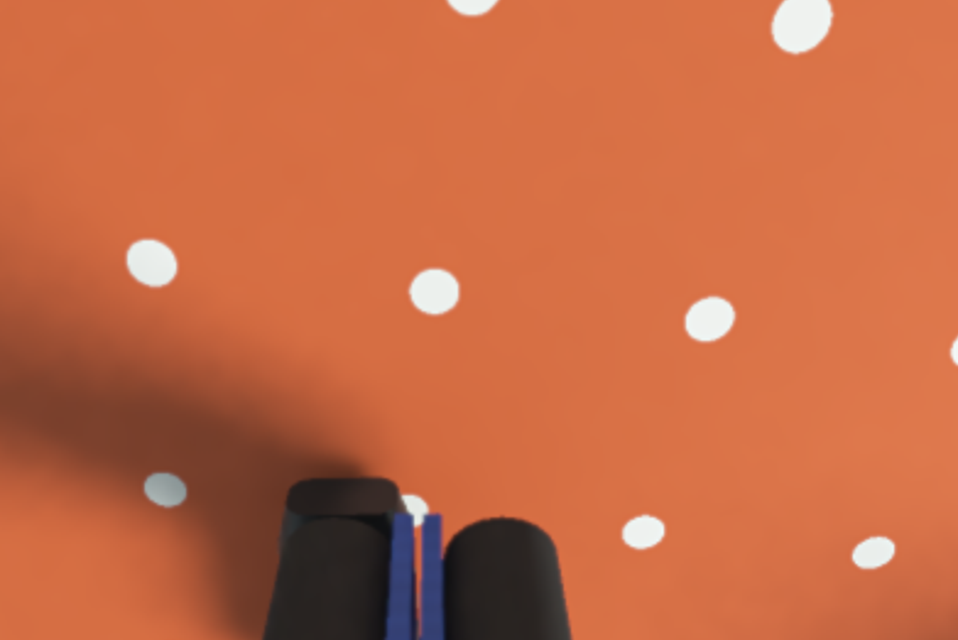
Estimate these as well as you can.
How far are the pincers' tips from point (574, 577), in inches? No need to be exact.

1 in, roughly.

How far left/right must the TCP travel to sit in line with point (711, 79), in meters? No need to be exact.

About 0.03 m to the right, I think.

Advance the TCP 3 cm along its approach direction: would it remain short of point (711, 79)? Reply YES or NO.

NO

